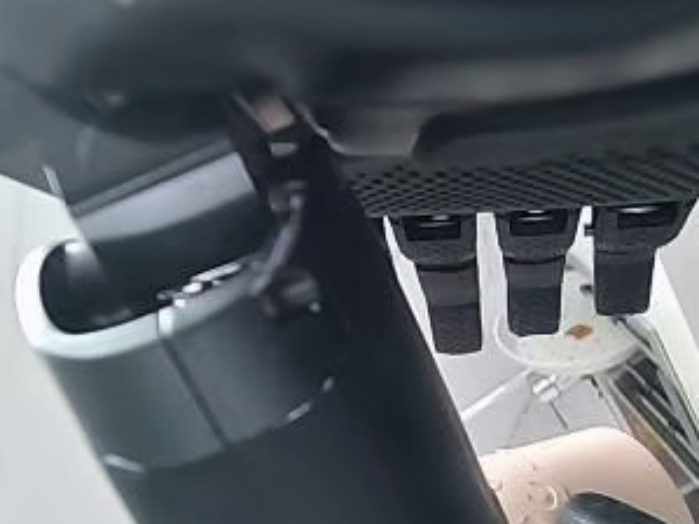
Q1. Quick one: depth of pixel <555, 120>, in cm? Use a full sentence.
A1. Pixel <555, 120> lies at roughly 5.5 centimetres from the camera.

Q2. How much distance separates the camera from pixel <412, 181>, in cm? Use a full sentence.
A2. Seen from the camera, pixel <412, 181> lies at a depth of 8.6 centimetres.

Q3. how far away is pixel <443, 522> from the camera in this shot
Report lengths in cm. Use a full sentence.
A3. Pixel <443, 522> sits 6.6 centimetres from the camera.

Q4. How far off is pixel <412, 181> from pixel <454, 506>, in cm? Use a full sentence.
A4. The actual distance between pixel <454, 506> and pixel <412, 181> is close to 3.9 centimetres.

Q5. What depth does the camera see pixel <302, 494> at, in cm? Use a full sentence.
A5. In this image, the depth of pixel <302, 494> is roughly 6.1 centimetres.

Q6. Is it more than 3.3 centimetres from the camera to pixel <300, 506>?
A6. Yes.

